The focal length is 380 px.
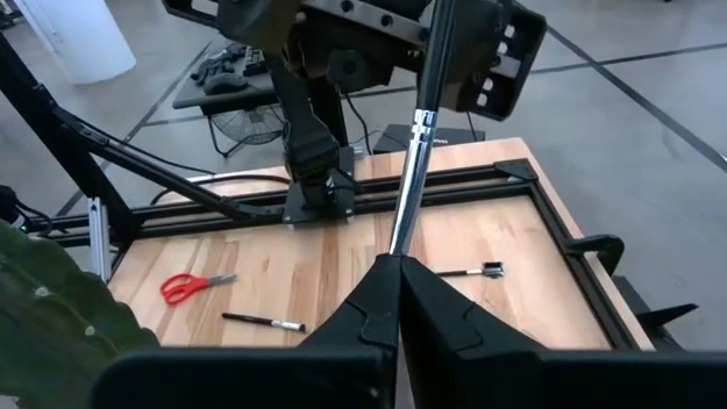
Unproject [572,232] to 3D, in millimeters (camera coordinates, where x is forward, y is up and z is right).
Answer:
(570, -43, 318)

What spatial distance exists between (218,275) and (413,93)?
8.731 feet

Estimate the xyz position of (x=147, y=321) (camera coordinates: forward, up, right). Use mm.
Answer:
(561, -176, -325)

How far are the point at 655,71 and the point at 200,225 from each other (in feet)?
10.938

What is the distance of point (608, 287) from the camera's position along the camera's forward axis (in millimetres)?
486

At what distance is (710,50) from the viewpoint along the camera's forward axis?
2.835m

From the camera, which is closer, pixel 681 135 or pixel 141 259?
pixel 141 259

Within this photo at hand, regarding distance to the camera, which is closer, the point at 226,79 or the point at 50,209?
the point at 226,79

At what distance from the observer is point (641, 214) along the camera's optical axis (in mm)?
1752

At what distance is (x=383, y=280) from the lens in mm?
86

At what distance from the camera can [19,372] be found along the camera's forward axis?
0.640ft

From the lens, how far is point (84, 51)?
3810 mm

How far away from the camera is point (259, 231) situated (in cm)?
67.7

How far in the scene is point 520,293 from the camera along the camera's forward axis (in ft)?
1.676

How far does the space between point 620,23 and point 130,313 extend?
4464mm

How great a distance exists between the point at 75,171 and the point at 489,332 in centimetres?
72.4

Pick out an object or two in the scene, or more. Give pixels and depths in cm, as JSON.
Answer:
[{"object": "thin dark brush", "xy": [415, 170], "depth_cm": 10.3}]

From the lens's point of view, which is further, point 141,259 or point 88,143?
point 141,259
